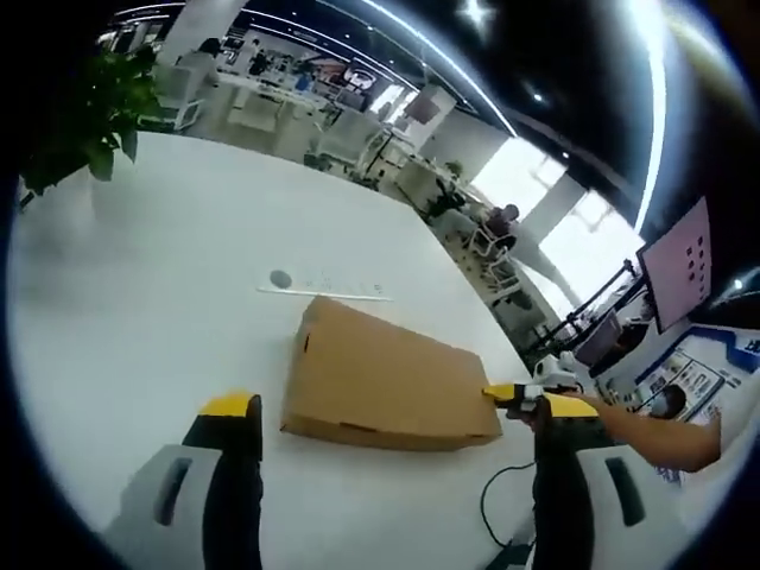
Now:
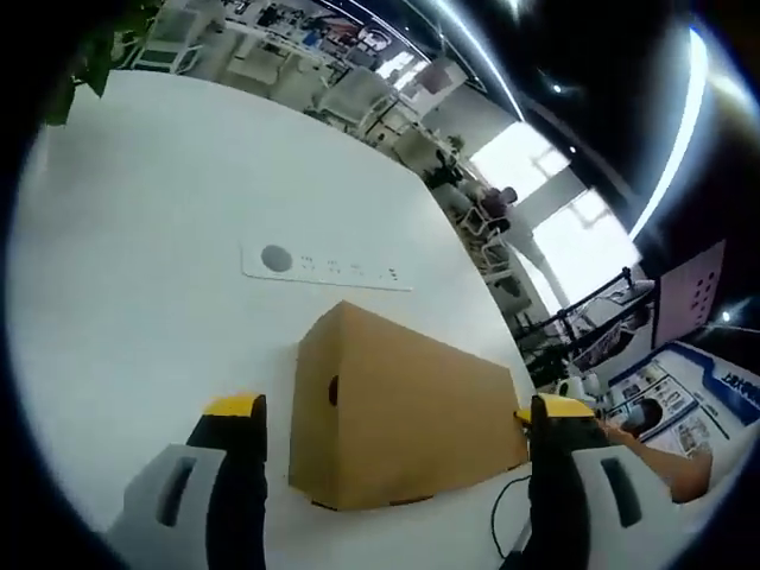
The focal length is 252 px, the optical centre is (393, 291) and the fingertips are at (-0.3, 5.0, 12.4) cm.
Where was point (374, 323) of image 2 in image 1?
[345, 309]
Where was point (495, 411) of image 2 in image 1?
[462, 388]
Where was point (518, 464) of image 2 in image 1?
[488, 436]
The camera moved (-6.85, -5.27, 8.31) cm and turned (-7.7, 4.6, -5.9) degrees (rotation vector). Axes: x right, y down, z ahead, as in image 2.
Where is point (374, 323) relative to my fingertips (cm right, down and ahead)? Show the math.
Match in image 1: (345, 309)
Lens distortion: small
Without the rotation = (345, 309) rotated by (7.7, -4.6, 5.9) degrees = (324, 269)
Shift in y = 269 - 323 = -54 px
Pixels from centre = 269 - 291 = -22 px
Depth = (focal length × move down - pixels from centre × move ahead) / shift = (252 × (-5.27) - (-22) × 8.31) / (-54) = (-1328.04 - (-182.82)) / (-54) = -1145.22 / (-54) = 21.2 cm
Right of the camera = (x - centre x) × depth / focal length = (374 - 393) × 21.2 / 252 = -1.6 cm
Down from the camera = (y - centre y) × depth / focal length = (323 - 291) × 21.2 / 252 = 2.7 cm
Offset = (right, down, depth) - fingertips = (-1.6, 2.7, 21.2) - (-0.3, 5.0, 12.4) = (-1.3, -2.3, 8.8) cm
Between the fingers? no
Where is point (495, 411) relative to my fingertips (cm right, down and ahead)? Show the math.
Match in image 1: (462, 388)
Lens distortion: too large to triangulate
Depth by eye ≈ 26.4 cm
Right of the camera ≈ 12.4 cm
Down from the camera ≈ 14.7 cm
Offset = (right, down, depth) - fingertips = (12.4, 14.7, 26.4) - (-0.3, 5.0, 12.4) = (12.7, 9.7, 14.0) cm
Between the fingers? no
